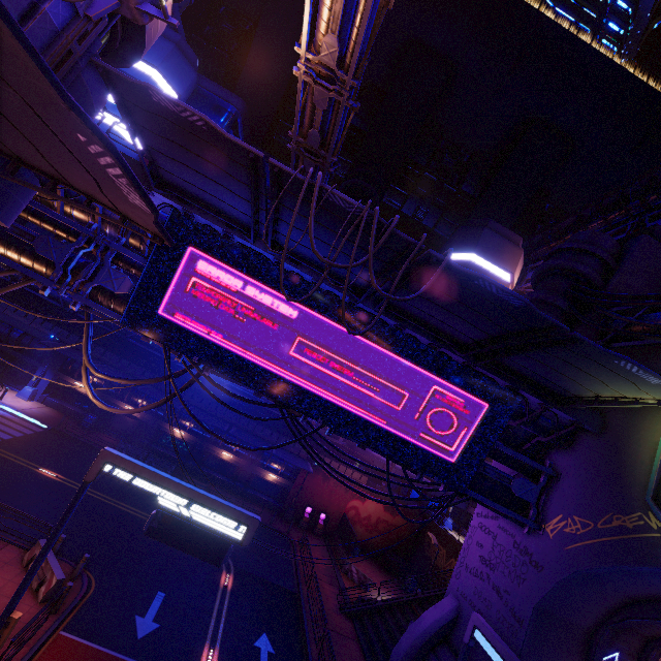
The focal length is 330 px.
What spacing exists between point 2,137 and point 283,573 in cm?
2690

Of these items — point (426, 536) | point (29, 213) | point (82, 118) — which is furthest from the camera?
point (426, 536)

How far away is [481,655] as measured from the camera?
13.0 meters

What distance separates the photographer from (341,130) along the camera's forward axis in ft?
57.1

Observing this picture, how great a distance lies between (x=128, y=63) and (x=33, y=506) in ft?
70.0

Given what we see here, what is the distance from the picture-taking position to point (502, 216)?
64438 mm

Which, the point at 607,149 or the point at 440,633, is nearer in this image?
the point at 440,633

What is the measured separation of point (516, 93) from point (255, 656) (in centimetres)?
7647

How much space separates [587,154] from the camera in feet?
194

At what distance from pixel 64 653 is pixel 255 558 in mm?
13210

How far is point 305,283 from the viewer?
37.7ft

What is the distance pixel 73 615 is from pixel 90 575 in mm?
2316

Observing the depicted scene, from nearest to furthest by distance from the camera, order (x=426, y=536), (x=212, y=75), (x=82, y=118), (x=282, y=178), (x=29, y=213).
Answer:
(x=82, y=118) < (x=282, y=178) < (x=29, y=213) < (x=426, y=536) < (x=212, y=75)

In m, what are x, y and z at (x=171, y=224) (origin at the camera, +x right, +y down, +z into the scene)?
(-5.31, -3.55, 11.07)

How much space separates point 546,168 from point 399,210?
27.2m

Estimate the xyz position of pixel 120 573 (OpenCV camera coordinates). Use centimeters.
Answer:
(-1020, 1181, 1605)

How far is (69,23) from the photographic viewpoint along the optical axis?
6.46m

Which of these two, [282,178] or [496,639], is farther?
[496,639]

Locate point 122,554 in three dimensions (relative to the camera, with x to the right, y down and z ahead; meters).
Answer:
(-10.94, 11.76, 17.38)

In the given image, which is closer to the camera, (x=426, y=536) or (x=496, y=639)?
(x=496, y=639)

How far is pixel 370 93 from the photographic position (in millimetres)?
65000

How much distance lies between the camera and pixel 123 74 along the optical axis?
7.17m

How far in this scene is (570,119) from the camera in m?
55.6
